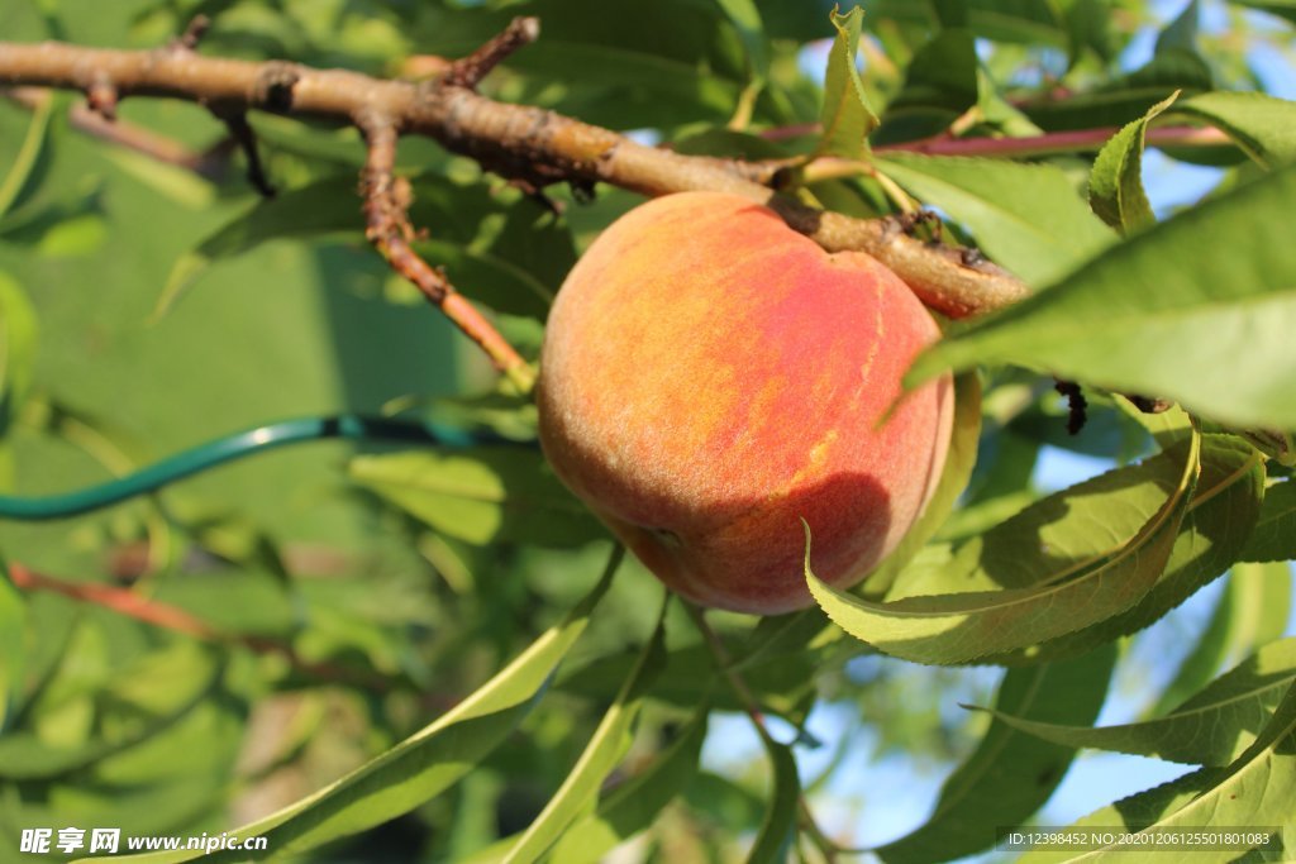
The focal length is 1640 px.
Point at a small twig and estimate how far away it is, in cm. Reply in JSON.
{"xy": [409, 261], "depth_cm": 31.5}
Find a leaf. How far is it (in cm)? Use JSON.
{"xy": [1019, 606], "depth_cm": 26.0}
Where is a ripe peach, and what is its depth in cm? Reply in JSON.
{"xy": [742, 401], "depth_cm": 26.6}
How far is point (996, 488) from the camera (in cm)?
42.3
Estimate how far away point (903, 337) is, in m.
0.274
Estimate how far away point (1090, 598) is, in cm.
26.5
